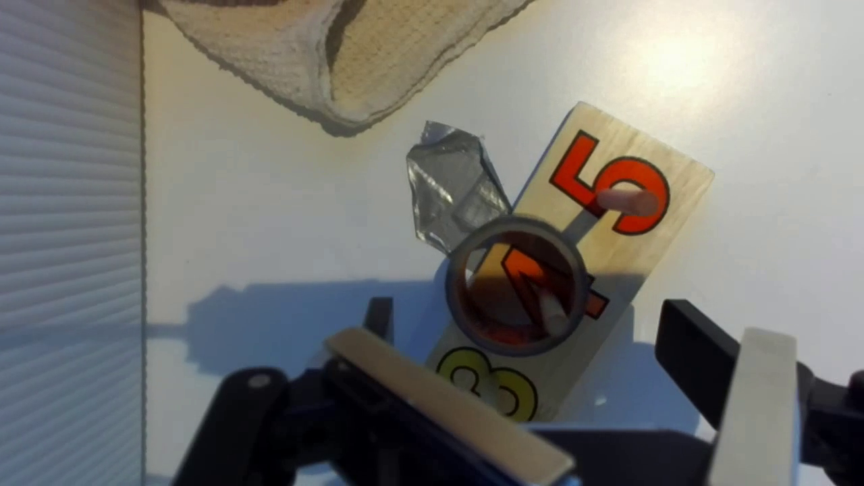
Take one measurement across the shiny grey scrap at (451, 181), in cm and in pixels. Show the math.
True size ≈ 3.4 cm
Edge pixels: (412, 199), (491, 163)
Size in pixels = √((491 − 412)² + (199 − 163)²) = 87 px
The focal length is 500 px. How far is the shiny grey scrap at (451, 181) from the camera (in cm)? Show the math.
Depth = focal length × true size / size in pixels = 500 × 3.4 / 87 = 19.5 cm
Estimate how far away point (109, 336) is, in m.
0.205
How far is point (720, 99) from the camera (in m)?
0.180
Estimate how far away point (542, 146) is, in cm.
19.1
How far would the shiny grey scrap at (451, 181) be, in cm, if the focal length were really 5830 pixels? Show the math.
Depth = focal length × true size / size in pixels = 5830 × 3.4 / 87 = 227.8 cm
